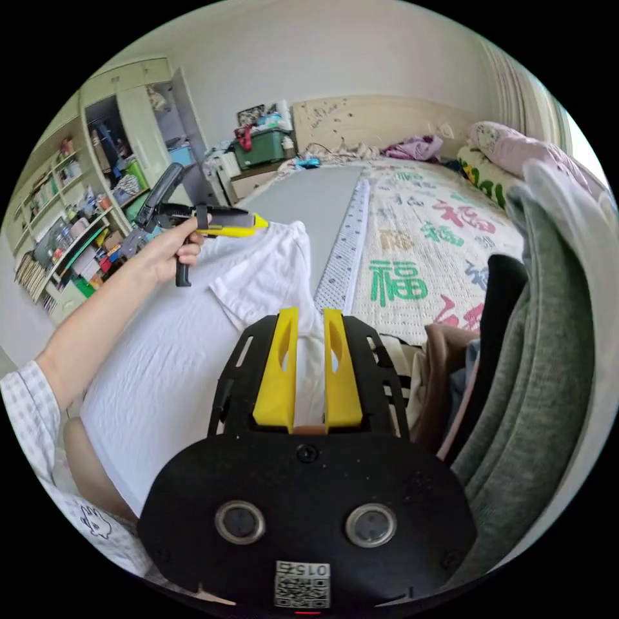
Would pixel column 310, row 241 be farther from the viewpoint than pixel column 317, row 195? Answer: No
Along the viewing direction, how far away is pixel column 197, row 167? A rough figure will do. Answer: 184 cm or so.
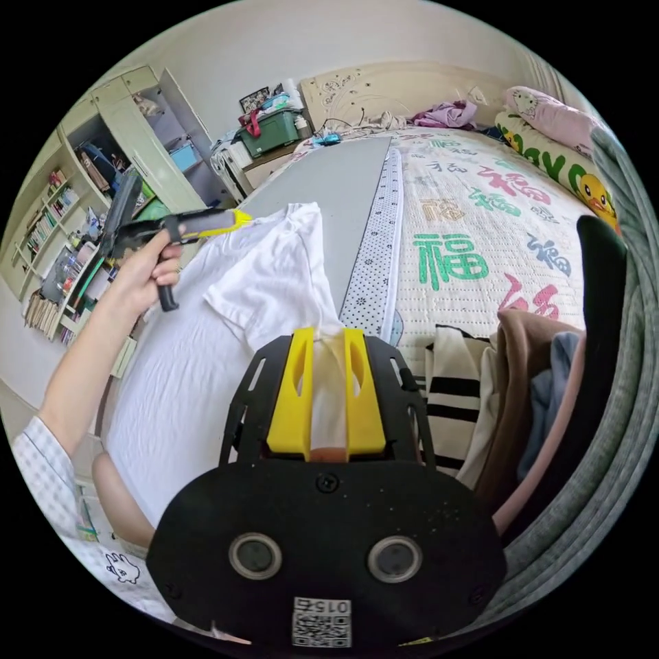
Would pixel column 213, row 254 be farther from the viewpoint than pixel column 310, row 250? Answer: Yes
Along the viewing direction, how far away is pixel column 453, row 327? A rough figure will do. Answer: 17 cm or so.
